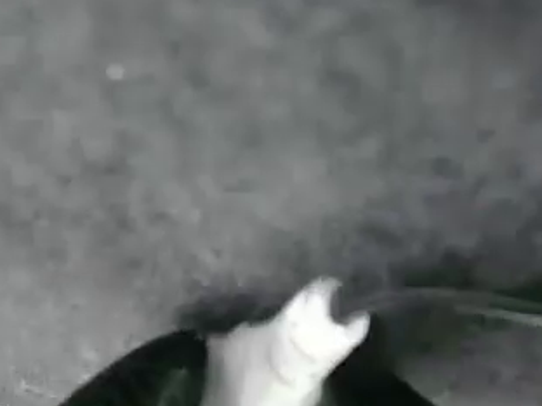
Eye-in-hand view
Operator: Judge whether the surface at (287,219) lies more than 4 centimetres away from the camera. Write 1 for yes and 0 for no.
Robot: 1
Operator: The surface at (442,117) closer than the surface at (419,399)? Write 1 for yes and 0 for no.
Robot: 1
Operator: Depth of the surface at (355,130) from the viewer, in cm?
Robot: 5.1 centimetres
